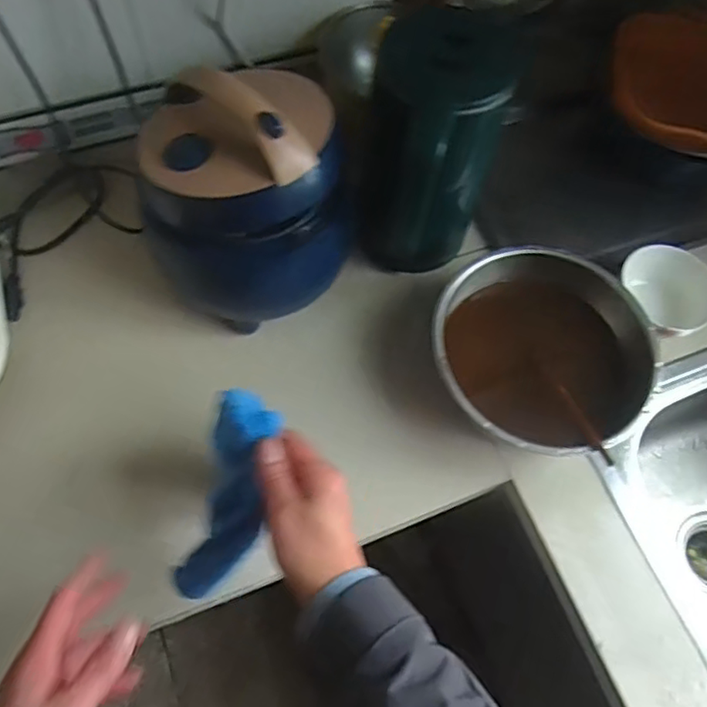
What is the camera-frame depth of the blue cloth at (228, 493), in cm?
49.7
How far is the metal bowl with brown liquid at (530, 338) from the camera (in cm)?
64.5
